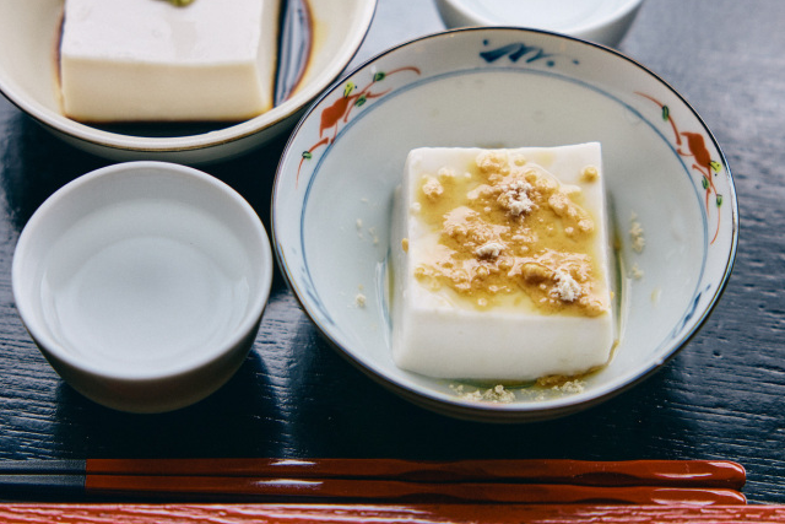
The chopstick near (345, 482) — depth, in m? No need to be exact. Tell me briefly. Estimated at 0.37 meters.
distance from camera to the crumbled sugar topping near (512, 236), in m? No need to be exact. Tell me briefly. Depth: 0.38 meters.
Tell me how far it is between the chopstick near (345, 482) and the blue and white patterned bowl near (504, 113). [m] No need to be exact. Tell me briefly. Around 0.11 meters, point to point.
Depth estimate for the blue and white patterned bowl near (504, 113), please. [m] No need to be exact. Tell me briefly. About 0.41 meters from the camera.
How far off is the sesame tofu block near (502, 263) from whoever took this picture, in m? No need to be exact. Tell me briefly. Somewhere near 0.37 meters.
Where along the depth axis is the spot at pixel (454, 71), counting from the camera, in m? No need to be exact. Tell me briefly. The camera is 0.40 meters from the spot at pixel (454, 71).
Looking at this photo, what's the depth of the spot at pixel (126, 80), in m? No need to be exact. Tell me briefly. Close to 0.41 meters.
